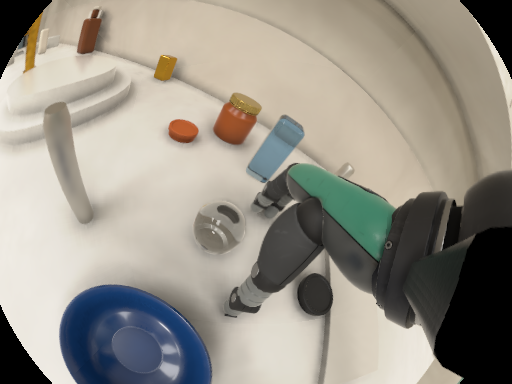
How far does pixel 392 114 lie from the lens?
0.42 metres

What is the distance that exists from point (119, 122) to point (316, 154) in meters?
0.60

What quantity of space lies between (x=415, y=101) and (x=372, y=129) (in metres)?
0.23

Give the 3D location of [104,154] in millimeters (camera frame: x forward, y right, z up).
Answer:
(176, -227, 56)

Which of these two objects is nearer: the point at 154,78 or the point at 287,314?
the point at 287,314

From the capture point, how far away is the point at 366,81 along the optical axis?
1.257 ft

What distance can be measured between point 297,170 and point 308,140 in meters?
0.47

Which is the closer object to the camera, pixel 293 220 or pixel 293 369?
pixel 293 220

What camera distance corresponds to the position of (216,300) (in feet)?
0.50

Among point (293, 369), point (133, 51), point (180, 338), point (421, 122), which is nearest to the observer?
point (180, 338)

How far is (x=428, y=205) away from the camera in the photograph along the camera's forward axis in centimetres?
3.9

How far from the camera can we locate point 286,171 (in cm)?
16.3

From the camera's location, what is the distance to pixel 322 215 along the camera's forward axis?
88mm

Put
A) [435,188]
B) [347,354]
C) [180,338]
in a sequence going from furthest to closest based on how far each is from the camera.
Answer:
[435,188] > [347,354] > [180,338]

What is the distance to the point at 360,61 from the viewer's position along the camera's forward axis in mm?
348

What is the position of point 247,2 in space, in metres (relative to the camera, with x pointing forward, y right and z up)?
(0.292, -0.027, 0.611)

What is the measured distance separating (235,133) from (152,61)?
0.56 meters

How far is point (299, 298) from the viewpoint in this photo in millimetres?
193

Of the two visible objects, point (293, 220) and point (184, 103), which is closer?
point (293, 220)

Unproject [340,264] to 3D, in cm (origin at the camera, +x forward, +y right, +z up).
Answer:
(7.1, 4.2, -3.6)

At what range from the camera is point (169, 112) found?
327mm

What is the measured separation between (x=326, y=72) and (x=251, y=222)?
497 mm

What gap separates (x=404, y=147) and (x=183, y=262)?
76.3 centimetres
